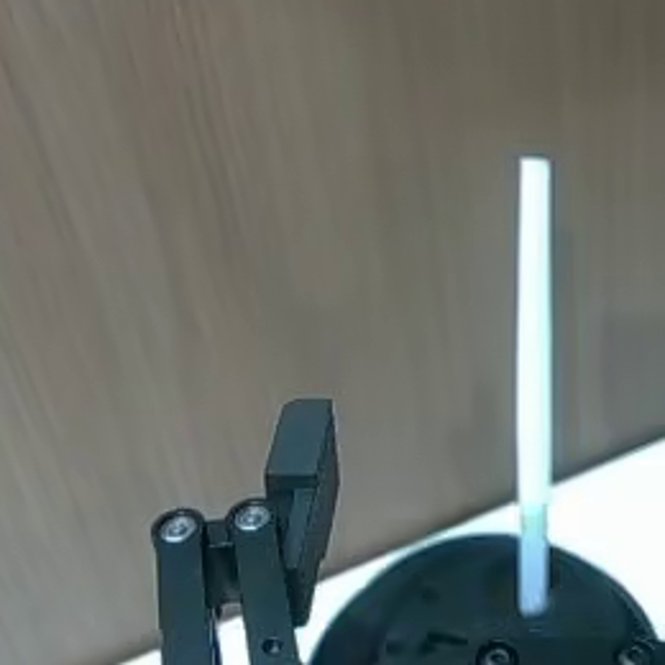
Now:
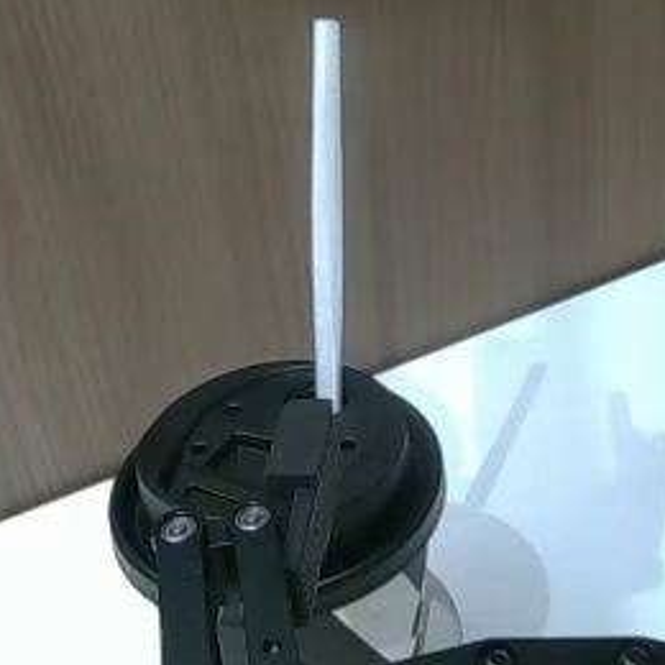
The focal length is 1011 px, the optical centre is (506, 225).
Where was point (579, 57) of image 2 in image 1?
out of view
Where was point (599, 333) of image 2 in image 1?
out of view
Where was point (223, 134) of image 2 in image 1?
[407, 242]
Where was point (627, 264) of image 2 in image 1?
out of view
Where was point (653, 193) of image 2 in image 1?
out of view
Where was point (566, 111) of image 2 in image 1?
out of view
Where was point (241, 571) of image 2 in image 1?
on the gripper
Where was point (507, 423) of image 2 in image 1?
out of view
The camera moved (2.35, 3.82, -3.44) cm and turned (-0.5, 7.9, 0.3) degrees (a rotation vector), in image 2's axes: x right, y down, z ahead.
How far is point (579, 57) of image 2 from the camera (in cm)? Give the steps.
Same point in image 1: out of view, so can't triangulate
Estimated depth ≈ 47.0 cm
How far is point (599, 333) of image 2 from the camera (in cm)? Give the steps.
Same point in image 1: out of view, so can't triangulate
Estimated depth ≈ 49.7 cm
